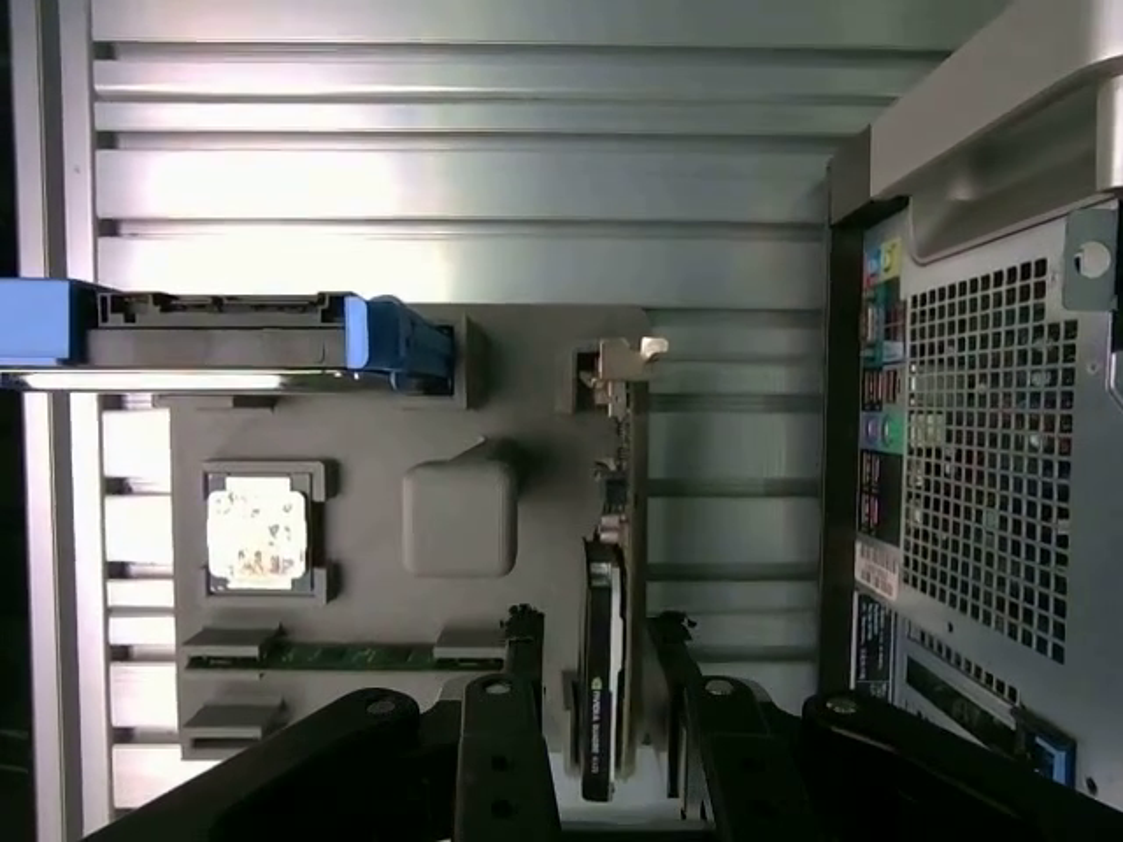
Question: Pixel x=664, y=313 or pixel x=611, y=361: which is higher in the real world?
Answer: Pixel x=611, y=361

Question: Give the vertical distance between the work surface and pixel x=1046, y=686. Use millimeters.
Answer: Approximately 132 mm

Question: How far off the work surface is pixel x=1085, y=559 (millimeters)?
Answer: Approximately 144 mm

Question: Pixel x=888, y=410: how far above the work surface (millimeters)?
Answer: Approximately 39 mm

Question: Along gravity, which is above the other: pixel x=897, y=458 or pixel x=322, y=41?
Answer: Pixel x=897, y=458

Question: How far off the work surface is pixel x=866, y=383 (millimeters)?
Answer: Approximately 20 mm

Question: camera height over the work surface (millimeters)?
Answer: Approximately 319 mm

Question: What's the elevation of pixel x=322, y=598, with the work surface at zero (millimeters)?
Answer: Approximately 19 mm

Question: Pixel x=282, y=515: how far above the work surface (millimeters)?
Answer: Approximately 23 mm

